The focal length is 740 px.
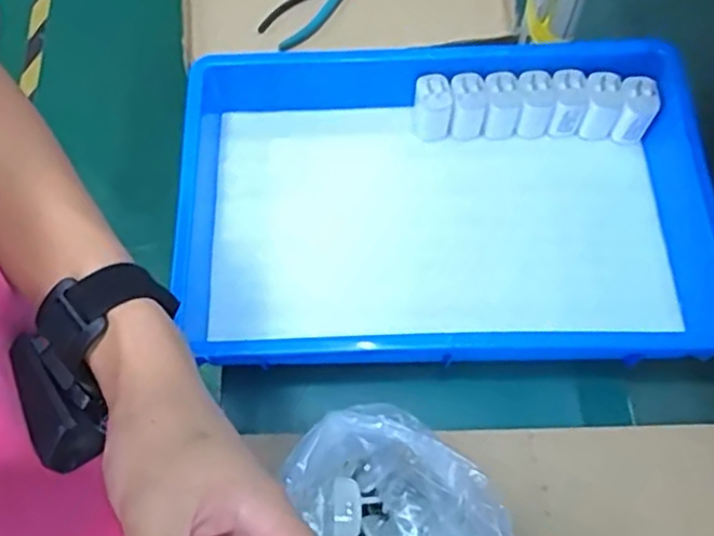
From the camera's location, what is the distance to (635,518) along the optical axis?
22.45 inches

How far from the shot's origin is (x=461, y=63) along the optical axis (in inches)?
27.20

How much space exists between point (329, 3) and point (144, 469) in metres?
0.646

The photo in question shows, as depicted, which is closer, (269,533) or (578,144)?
(269,533)

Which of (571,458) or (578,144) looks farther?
(578,144)

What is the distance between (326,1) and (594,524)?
578 mm

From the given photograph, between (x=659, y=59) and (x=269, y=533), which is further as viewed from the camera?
(x=659, y=59)

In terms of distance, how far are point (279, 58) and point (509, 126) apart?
0.227 m

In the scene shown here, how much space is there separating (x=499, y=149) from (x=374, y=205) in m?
0.136

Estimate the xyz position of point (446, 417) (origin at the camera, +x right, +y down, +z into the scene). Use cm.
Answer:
(7.3, 12.3, 61.3)

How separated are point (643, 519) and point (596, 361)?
0.429 feet

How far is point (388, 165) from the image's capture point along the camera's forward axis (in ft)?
2.337

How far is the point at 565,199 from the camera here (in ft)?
2.320

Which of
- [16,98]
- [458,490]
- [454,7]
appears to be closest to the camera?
[16,98]

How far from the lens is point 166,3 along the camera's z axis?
1.973m

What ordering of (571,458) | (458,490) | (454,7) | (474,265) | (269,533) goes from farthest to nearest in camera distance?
(454,7) → (474,265) → (571,458) → (458,490) → (269,533)

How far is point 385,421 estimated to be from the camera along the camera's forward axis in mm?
484

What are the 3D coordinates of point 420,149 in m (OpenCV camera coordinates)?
(0.061, -0.115, 0.722)

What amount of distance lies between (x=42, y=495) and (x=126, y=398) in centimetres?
13.3

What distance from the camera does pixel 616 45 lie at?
27.25 inches

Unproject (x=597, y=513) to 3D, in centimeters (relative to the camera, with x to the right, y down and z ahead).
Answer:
(18.4, 18.9, 57.8)

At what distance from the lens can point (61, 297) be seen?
0.324m

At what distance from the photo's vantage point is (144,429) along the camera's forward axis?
0.941 ft
